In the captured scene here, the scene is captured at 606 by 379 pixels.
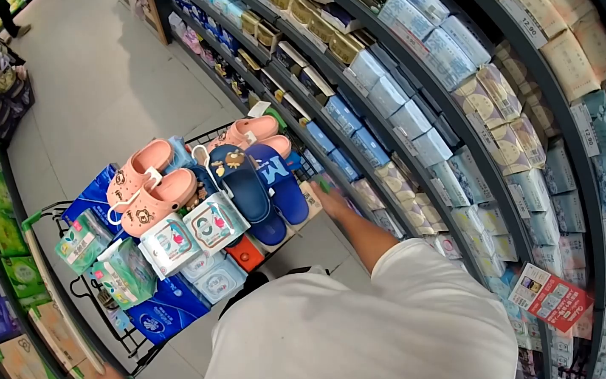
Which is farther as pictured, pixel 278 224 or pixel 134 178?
pixel 278 224

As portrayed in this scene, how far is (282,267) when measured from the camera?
5.829 ft

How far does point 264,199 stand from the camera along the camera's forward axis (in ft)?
1.919

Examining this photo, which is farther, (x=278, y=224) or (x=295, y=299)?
(x=278, y=224)

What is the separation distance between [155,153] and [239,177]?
216 millimetres

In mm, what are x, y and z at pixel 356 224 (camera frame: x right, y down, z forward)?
(111, 72, 535)

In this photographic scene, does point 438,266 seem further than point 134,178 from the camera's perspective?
No

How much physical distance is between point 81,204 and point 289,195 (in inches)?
22.19

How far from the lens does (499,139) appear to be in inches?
17.51

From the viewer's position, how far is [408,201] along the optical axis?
0.914 meters

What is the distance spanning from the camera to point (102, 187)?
1.659 ft

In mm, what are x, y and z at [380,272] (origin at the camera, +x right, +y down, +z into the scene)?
(122, 126, 379)

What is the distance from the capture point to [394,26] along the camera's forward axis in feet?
1.568

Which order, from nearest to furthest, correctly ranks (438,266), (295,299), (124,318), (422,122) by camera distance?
(438,266) → (295,299) → (124,318) → (422,122)

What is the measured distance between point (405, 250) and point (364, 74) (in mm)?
511

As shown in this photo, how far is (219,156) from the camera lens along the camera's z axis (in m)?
0.595

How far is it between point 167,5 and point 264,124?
4.433 feet

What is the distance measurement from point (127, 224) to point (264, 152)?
386mm

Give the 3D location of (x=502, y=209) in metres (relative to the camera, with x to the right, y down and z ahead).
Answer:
(0.521, 0.035, 0.531)

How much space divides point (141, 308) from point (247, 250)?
12.89 inches

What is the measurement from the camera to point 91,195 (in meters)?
0.492

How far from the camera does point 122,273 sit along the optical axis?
43.2 centimetres

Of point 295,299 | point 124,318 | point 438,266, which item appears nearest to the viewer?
point 438,266
